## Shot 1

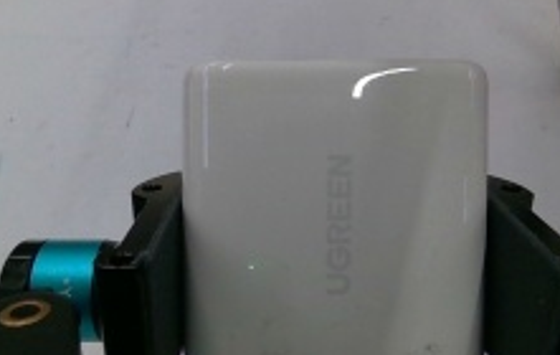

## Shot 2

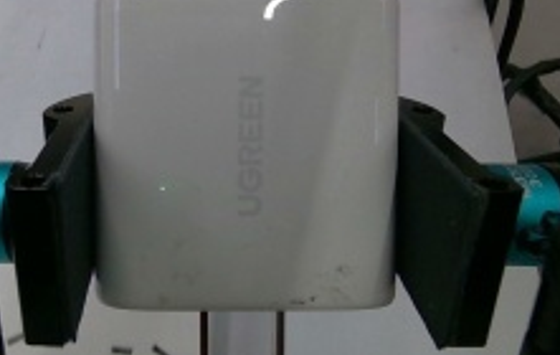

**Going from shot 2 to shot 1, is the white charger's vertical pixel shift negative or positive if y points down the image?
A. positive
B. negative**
A. positive

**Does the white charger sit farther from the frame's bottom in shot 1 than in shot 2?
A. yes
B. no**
B. no

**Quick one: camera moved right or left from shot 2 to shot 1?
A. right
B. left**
B. left

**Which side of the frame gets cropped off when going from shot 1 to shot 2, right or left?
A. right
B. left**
B. left

